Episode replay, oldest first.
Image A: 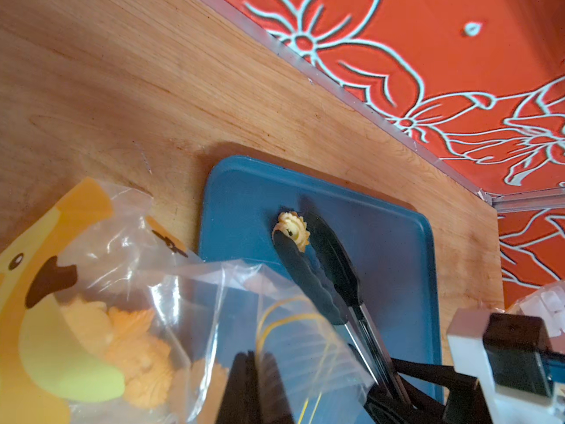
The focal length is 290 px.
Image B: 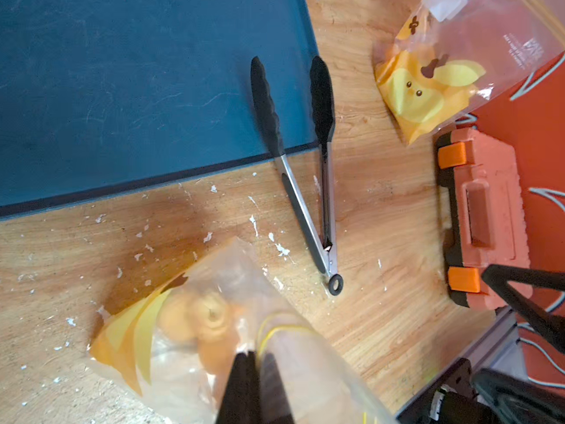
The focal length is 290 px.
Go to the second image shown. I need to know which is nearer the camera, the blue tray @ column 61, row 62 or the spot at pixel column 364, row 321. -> blue tray @ column 61, row 62
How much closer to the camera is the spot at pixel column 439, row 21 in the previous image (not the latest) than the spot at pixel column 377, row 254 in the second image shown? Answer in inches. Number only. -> 4
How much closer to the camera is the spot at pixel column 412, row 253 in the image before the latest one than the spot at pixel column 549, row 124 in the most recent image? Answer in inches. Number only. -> 5
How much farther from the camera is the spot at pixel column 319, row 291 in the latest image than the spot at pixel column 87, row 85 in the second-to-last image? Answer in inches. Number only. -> 7
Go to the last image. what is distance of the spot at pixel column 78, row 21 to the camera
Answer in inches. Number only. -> 9
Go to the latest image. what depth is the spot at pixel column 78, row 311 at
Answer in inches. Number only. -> 8
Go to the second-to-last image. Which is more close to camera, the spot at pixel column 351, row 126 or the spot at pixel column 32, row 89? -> spot at pixel column 32, row 89
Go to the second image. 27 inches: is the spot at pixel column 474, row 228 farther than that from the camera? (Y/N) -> N
